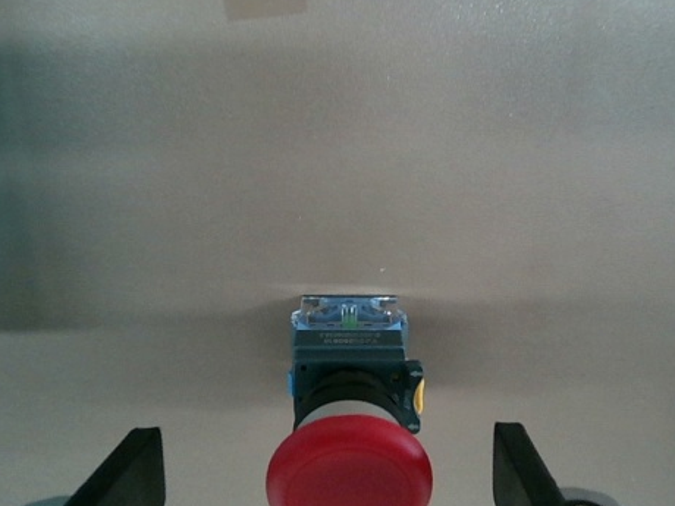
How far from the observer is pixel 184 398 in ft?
0.718

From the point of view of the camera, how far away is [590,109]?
17.7cm

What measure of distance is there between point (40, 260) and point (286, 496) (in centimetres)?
11.9

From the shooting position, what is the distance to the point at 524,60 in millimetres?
172

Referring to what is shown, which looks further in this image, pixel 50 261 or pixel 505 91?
pixel 50 261

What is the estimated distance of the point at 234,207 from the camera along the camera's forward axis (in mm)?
190

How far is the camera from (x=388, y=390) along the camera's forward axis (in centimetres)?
16.8

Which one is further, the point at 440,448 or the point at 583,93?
the point at 440,448

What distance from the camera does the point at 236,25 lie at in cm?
16.9

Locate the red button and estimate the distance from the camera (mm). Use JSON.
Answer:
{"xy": [349, 487], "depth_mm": 141}

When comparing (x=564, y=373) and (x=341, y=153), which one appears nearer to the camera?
(x=341, y=153)

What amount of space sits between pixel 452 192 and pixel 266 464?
130 millimetres

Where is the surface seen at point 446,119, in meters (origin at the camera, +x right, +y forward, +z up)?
(0.035, 0.179, 0.043)

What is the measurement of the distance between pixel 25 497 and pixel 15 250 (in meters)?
0.108

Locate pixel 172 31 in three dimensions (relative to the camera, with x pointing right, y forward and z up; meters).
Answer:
(-0.049, 0.170, 0.067)

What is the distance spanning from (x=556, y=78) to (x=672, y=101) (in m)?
0.040

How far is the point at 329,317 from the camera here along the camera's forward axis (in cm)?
18.7

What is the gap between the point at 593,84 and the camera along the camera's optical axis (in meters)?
0.174
